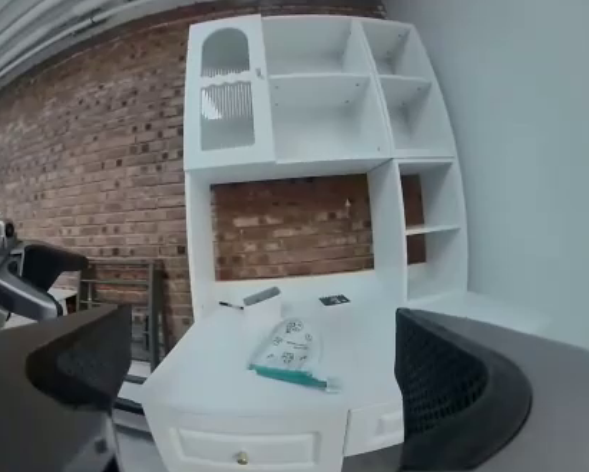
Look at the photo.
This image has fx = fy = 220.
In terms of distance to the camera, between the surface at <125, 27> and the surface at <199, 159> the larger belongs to the surface at <125, 27>.
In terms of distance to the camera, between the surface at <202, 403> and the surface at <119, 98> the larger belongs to the surface at <119, 98>.
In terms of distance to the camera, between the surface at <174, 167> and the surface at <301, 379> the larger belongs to the surface at <174, 167>.
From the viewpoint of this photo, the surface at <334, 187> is 39.6in away.
